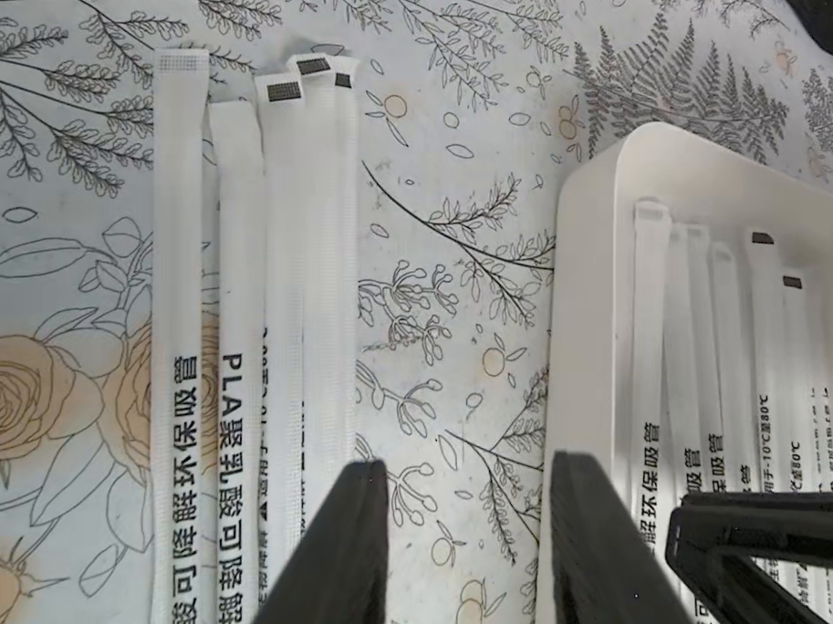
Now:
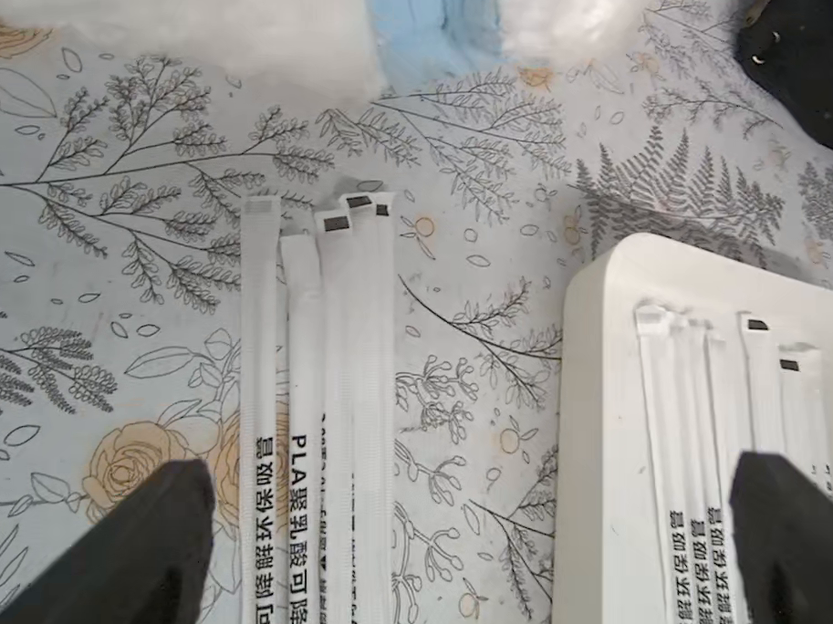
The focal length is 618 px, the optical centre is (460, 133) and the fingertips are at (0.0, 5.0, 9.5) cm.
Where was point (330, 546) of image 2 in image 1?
[273, 491]
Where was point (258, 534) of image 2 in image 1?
[176, 478]
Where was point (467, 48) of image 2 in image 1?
out of view
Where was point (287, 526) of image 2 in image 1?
[216, 467]
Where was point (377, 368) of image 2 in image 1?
[335, 272]
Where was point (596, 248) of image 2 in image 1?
[594, 145]
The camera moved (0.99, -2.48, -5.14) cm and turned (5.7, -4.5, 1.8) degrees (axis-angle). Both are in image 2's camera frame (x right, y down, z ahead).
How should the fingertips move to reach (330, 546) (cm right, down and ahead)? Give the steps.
In image 1: (273, 491)
Lens distortion: small, but non-square pixels can throw off triangulation
Depth by eye ≈ 20.7 cm
Right of the camera ≈ -4.4 cm
Down from the camera ≈ 13.0 cm
From the fingertips = (right, down, depth) − fingertips = (-4.4, 13.0, 20.7) − (0.0, 5.0, 9.5) = (-4.4, 8.0, 11.2) cm
Would the fingertips close on that exact spot? no
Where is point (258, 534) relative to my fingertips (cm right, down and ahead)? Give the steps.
In image 1: (176, 478)
Lens distortion: small
Without the rotation = (176, 478) rotated by (-5.7, 4.5, -1.8) degrees = (229, 559)
Shift in x = 229 − 258 = -29 px
Pixels from centre = 229 − 460 = -231 px
Depth = (focal length × move right − pixels from centre × move ahead) ÷ shift = (618 × 0.99 − (-231) × (-5.14)) ÷ (-29) = (611.82 − 1187.34) ÷ (-29) = -575.52 ÷ (-29) = 19.8 cm
Right of the camera ≈ -6.5 cm
Down from the camera ≈ 12.0 cm
From the fingertips = (right, down, depth) − fingertips = (-6.5, 12.0, 19.8) − (0.0, 5.0, 9.5) = (-6.5, 7.0, 10.3) cm
Would the fingertips close on that exact spot? no
